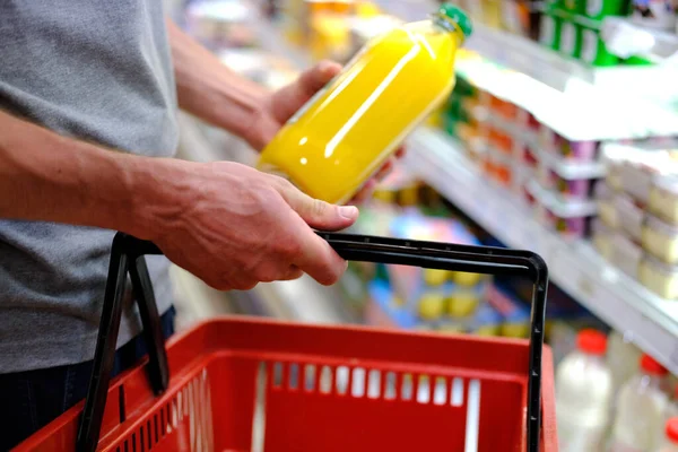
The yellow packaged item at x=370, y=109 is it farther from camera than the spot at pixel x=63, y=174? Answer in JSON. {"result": true}
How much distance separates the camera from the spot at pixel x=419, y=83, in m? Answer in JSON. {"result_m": 1.105}
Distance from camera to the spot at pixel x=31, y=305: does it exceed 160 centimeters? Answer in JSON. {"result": false}
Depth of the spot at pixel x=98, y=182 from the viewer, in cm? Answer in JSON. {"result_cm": 89.2}
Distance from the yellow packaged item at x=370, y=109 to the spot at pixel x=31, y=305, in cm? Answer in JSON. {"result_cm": 33.3}
